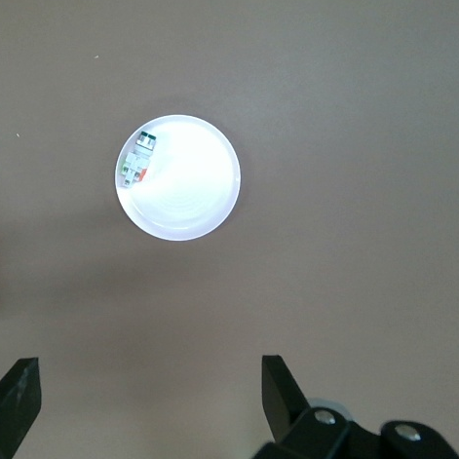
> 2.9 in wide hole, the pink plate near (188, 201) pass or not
nope
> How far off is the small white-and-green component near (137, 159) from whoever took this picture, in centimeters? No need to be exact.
about 53 cm
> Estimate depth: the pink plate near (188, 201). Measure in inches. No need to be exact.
about 23 in
